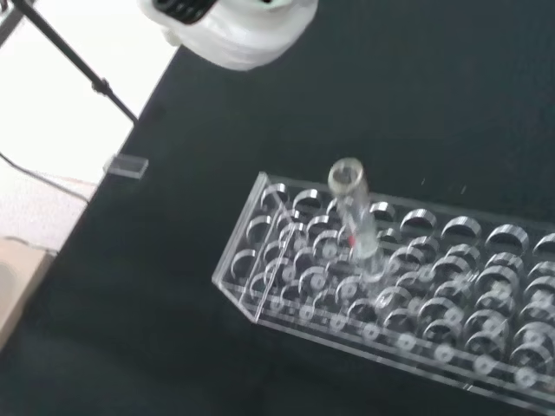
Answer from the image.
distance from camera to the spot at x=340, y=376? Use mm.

350

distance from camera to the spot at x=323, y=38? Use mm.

513

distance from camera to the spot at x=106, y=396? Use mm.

396

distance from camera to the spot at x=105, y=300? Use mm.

440

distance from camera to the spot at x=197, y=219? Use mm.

451

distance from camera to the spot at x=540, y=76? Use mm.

415

